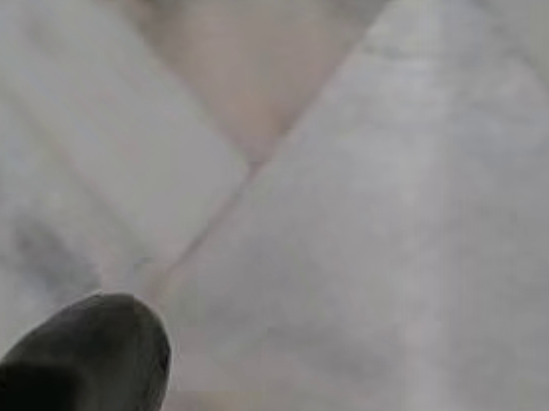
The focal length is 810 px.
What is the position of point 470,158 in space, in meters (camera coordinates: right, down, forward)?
(0.154, -0.036, 0.650)

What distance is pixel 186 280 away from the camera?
66.4 centimetres

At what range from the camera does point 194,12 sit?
0.702m

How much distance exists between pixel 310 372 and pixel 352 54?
0.259 m

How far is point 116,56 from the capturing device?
0.705 metres

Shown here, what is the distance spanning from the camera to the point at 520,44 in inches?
25.98

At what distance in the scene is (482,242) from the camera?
63.8cm

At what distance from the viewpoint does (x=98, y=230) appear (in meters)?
0.681

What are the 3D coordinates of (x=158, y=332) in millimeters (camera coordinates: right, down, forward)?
(-15, 16, 103)

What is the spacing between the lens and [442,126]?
65.7 centimetres

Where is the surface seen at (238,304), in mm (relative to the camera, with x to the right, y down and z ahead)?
(-29, 81, 655)

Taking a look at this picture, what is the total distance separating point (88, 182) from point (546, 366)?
0.398m

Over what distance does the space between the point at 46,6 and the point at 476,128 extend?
38.2 centimetres

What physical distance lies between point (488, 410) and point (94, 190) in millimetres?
365

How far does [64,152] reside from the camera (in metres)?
0.698

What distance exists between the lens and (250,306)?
0.653 meters

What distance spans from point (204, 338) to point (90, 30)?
28.2cm

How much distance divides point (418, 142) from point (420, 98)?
0.117 feet
